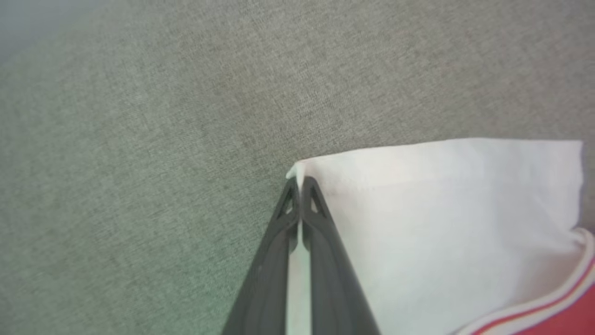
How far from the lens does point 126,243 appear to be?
0.096 metres

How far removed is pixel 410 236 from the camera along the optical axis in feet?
0.345

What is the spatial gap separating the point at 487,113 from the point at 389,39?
0.197 ft

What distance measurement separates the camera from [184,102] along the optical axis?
9.9cm

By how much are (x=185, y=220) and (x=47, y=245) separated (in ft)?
0.211

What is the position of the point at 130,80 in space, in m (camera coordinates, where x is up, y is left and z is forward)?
(0.044, 0.075, 0.099)

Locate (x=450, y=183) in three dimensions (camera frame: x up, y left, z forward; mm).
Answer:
(-3, -73, 107)

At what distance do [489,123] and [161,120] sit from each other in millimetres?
154

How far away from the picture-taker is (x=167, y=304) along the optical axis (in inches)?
3.84

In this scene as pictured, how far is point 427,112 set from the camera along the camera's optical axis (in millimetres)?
104

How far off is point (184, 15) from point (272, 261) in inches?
4.53

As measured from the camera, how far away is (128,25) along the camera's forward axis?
0.100 meters

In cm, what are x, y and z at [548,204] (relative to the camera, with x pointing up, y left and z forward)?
(-1.4, -12.6, 10.6)

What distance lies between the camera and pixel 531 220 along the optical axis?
0.106 meters

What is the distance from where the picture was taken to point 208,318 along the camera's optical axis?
9.9 centimetres

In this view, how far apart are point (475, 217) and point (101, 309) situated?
0.586ft

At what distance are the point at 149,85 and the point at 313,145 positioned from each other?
0.078 metres

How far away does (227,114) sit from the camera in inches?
3.89
